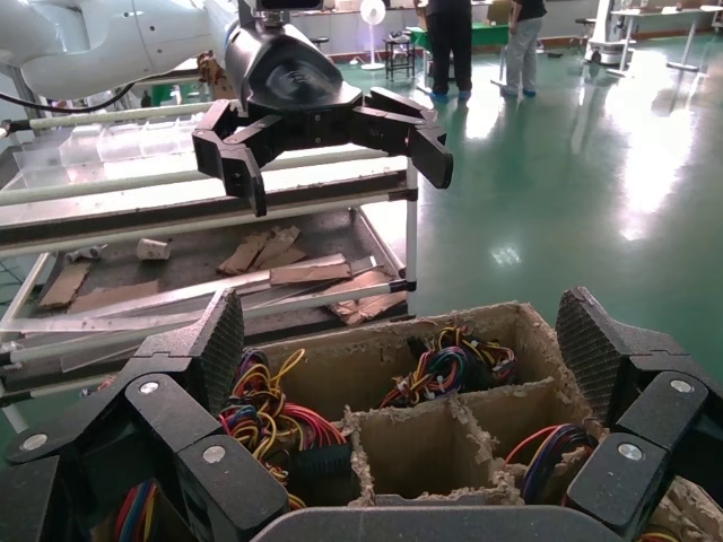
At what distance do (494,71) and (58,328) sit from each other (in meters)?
5.821

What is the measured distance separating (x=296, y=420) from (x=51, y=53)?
0.455m

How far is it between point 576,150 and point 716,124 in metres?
1.430

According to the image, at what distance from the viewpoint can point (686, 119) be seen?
415.5 centimetres

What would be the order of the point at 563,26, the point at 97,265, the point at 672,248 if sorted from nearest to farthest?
the point at 97,265
the point at 672,248
the point at 563,26

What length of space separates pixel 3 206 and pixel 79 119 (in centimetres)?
46.2

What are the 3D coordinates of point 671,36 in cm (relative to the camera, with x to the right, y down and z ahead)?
(431.6, -326.4, 679.0)

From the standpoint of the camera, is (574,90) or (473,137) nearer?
(473,137)

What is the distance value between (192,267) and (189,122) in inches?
17.10

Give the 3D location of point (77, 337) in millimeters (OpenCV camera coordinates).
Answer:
(-703, 164, 1217)

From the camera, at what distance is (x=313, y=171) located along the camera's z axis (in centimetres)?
122.0

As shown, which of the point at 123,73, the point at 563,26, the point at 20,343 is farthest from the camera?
the point at 563,26

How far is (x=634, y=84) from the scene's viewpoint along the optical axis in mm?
5228

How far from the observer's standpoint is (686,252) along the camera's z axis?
2349 mm

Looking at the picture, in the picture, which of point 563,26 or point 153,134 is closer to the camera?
point 153,134

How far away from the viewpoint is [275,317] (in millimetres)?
1395

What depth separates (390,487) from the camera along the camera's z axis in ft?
1.410

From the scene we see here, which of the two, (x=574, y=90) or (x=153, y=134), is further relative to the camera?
(x=574, y=90)

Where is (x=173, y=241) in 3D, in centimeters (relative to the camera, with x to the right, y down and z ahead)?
(-64.9, -10.3, 170.4)

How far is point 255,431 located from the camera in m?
0.325

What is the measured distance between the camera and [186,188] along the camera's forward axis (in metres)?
1.166

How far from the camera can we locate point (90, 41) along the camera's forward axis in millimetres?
523

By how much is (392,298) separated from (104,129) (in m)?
0.946
